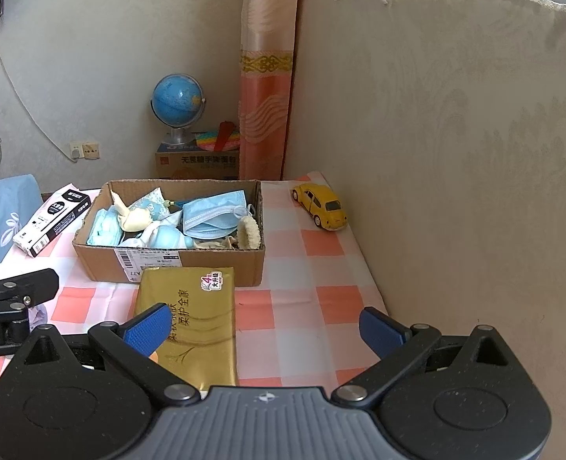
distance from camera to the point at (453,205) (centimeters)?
23.2 cm
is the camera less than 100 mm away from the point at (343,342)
No
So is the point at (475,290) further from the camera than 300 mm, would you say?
No
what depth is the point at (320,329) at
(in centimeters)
30.7 cm
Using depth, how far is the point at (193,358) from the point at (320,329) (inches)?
5.9 in
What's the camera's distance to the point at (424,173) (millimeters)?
273 mm
